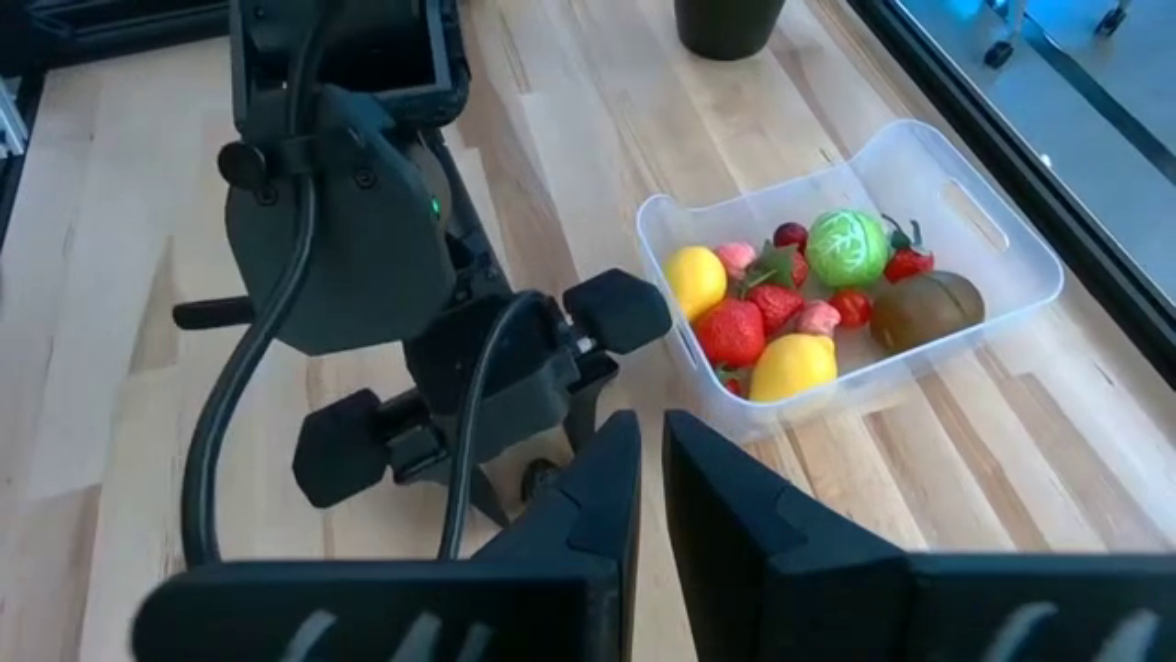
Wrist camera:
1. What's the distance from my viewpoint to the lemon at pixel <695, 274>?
359 millimeters
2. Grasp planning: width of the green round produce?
48 millimeters
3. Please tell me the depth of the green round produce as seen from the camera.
358 millimeters
